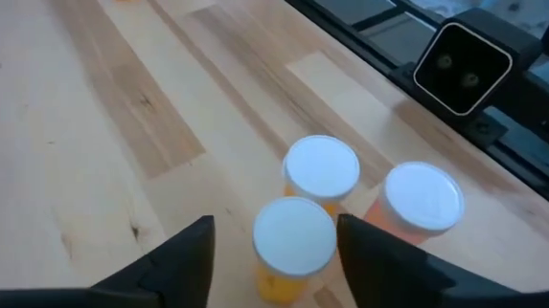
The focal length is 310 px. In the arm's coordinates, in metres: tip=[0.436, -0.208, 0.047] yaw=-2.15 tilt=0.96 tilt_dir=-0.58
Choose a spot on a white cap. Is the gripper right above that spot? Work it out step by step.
White cap: pixel (294, 231)
Where the gripper would land: (276, 229)
Offset right in the picture ~ 0.004 m
Offset up in the picture ~ -0.007 m
Picture right, in the arm's axes = (cos(yaw), sin(yaw)) = (cos(-2.15), sin(-2.15)) = (-0.547, -0.837)
Picture up, in the arm's axes = (-sin(yaw), cos(yaw)) = (0.837, -0.547)
Move = offset right * picture right + offset up * picture up = 0.004 * (-0.547, -0.837) + (-0.007) * (0.837, -0.547) = (-0.008, 0.000) m
Goal = tip + move = (0.436, -0.208) + (-0.008, 0.000) = (0.428, -0.208) m
Distance to move = sqrt((-0.008)**2 + 0.000**2) = 0.008 m
Lined up (within 0.02 m)? 0.008 < 0.02, so yes
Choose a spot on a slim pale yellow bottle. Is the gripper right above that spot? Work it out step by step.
Slim pale yellow bottle: pixel (319, 163)
Where the gripper would land: (276, 229)
Offset right in the picture ~ 0.015 m
Offset up in the picture ~ 0.018 m
Picture right, in the arm's axes = (cos(yaw), sin(yaw)) = (cos(-2.15), sin(-2.15)) = (-0.547, -0.837)
Picture up, in the arm's axes = (-sin(yaw), cos(yaw)) = (0.837, -0.547)
Move = offset right * picture right + offset up * picture up = 0.015 * (-0.547, -0.837) + 0.018 * (0.837, -0.547) = (0.007, -0.022) m
Goal = tip + move = (0.436, -0.208) + (0.007, -0.022) = (0.443, -0.230) m
Distance to move = sqrt(0.007**2 + (-0.022)**2) = 0.023 m
Lined up (within 0.02 m)? 0.023 >= 0.02, so no
